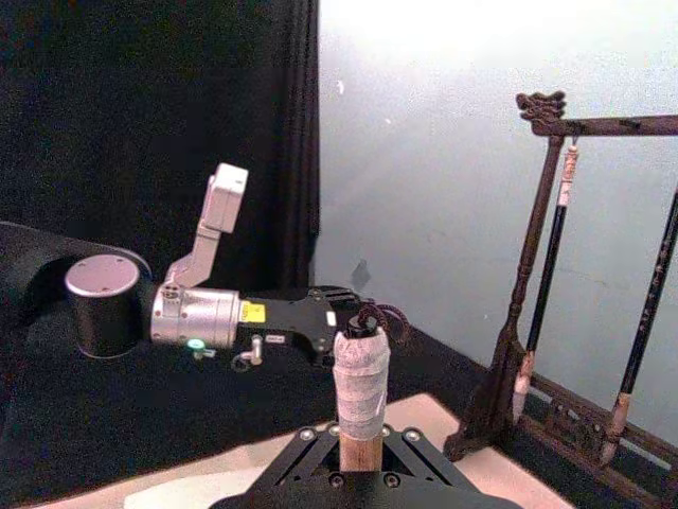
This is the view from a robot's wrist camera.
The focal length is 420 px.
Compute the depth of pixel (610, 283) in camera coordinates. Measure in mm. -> It's about 487mm away.
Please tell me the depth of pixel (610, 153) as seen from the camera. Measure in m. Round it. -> It's roughly 0.48m from the lens.
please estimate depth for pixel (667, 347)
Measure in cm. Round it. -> That's 44cm.
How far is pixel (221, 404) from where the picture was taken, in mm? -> It's 498mm away.
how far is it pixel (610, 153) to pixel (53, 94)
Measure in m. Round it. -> Looks like 0.93m.
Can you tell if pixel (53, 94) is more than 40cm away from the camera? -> Yes.
